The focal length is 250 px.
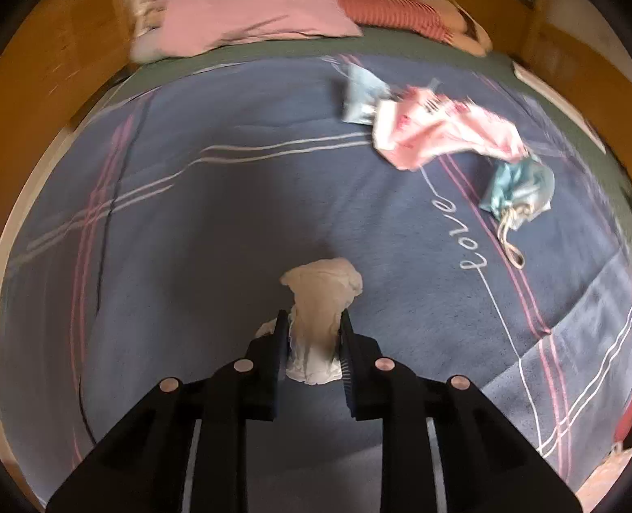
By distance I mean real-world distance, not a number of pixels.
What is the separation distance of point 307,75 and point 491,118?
0.789 feet

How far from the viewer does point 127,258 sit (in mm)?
142

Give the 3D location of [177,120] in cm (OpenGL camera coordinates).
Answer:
(-15.8, 15.4, -22.2)

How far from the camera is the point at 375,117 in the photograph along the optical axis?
0.598 feet

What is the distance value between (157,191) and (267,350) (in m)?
0.166

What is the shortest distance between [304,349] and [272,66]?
381mm

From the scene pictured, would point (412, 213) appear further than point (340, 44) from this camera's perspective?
No

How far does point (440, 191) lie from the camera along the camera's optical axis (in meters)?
0.176

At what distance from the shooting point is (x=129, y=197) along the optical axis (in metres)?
0.169

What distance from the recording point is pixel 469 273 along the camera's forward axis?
14.4 cm

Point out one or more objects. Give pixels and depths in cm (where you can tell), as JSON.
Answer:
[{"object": "pale blue packet", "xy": [361, 97], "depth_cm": 19.2}, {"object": "blanket", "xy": [197, 235], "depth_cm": 15.1}, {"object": "pink wrapper", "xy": [441, 129], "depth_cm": 16.0}, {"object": "crumpled white tissue", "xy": [321, 300], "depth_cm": 10.9}, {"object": "cord", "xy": [503, 234]}]

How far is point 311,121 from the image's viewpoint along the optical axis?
21.2 cm

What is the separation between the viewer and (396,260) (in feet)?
0.483

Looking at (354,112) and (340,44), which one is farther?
(340,44)

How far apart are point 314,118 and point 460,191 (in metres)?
0.149

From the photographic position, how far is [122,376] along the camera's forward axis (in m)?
0.105

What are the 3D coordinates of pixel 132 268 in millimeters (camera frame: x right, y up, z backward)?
(-126, -9, -139)
